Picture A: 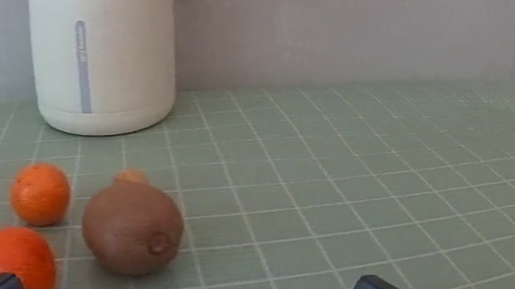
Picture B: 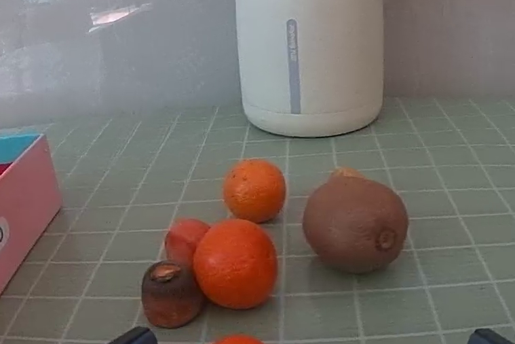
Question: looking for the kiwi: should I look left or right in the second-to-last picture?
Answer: left

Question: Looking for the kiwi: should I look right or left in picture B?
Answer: right

